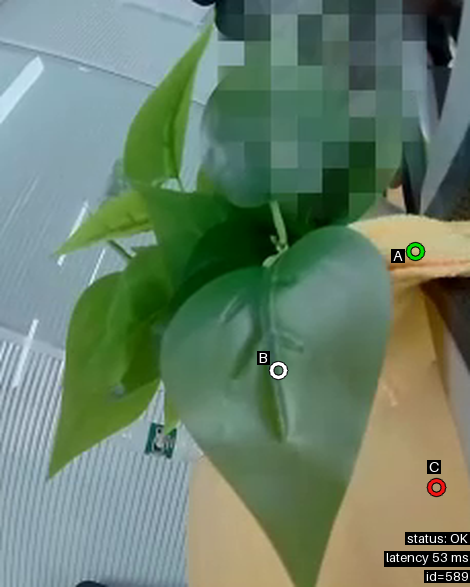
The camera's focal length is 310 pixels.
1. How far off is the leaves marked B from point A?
Roughly 5.7 centimeters in a straight line.
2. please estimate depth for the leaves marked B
The camera is 9.3 centimeters from the leaves marked B.
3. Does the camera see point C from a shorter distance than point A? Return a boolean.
false
